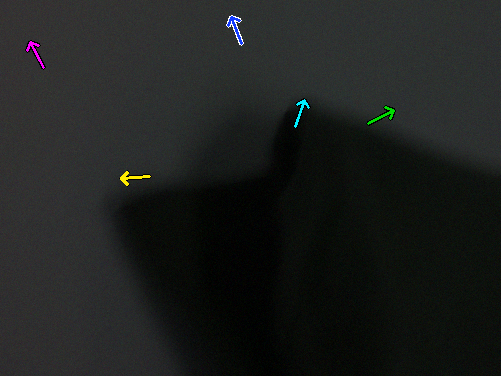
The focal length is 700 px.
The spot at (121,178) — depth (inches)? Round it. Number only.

7

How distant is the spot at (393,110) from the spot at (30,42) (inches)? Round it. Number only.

5

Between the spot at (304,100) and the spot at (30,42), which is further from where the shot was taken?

spot at (304,100)

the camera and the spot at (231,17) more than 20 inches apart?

No.

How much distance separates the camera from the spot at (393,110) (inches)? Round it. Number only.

10

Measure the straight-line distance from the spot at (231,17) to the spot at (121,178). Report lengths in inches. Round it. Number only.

3

